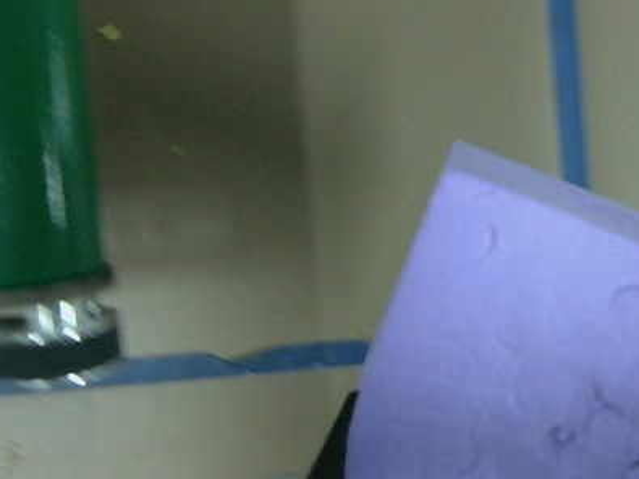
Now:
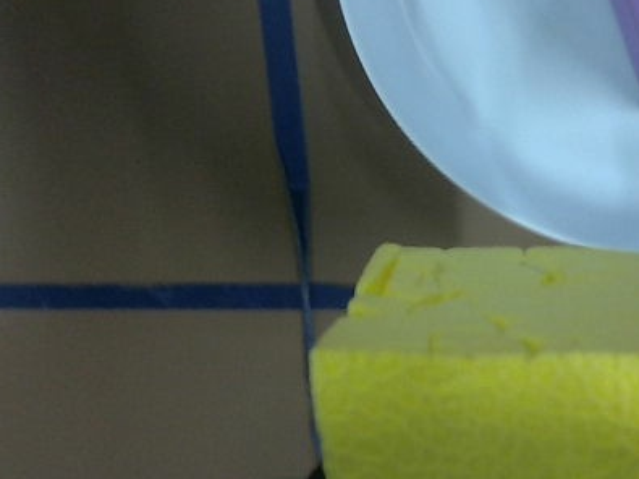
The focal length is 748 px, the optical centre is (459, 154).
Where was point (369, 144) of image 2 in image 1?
out of view
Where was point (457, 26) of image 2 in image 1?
out of view
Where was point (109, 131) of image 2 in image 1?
out of view
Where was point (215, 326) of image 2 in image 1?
out of view
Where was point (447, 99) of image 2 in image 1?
out of view
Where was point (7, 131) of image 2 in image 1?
out of view
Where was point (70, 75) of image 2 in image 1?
out of view
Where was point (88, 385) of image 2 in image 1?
out of view
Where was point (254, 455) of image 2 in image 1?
out of view
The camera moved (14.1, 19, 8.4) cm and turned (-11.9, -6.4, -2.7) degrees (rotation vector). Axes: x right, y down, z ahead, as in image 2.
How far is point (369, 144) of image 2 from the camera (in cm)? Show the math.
Match in image 1: out of view, so can't triangulate
Depth ≈ 23.4 cm
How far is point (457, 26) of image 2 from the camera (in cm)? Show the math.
Match in image 1: out of view, so can't triangulate
Depth ≈ 21.6 cm
